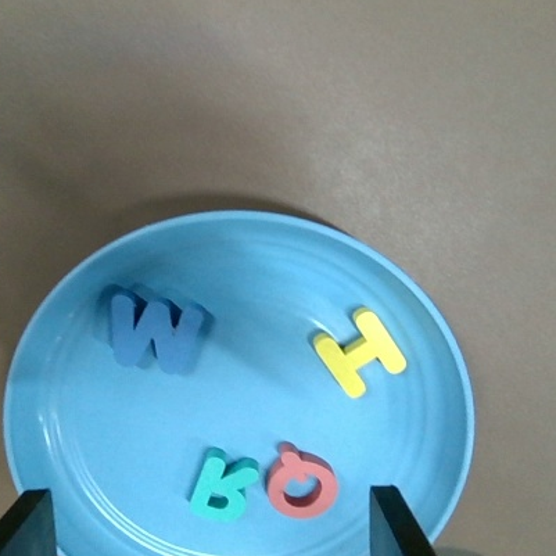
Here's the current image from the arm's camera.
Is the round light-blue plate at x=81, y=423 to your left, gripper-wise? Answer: Yes.
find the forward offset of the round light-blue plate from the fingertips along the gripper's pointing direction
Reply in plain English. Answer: The approach depth from the fingertips to the round light-blue plate is about 3.1 inches.
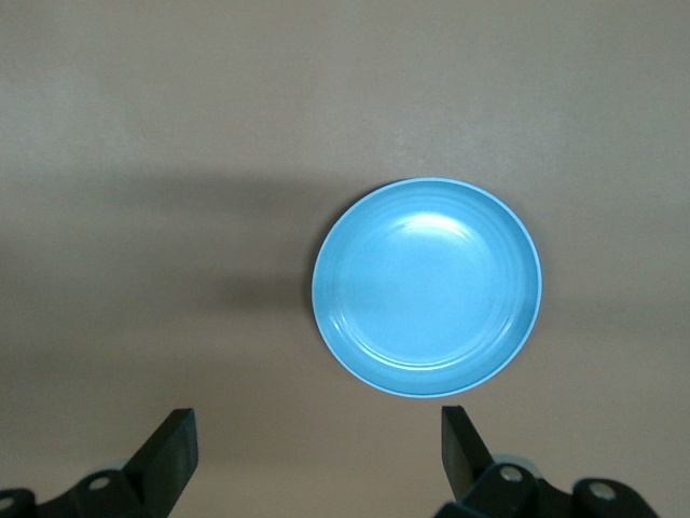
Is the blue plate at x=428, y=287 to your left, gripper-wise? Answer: No.
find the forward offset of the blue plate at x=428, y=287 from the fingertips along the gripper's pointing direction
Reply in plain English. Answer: The approach depth from the fingertips to the blue plate at x=428, y=287 is about 8.4 inches.
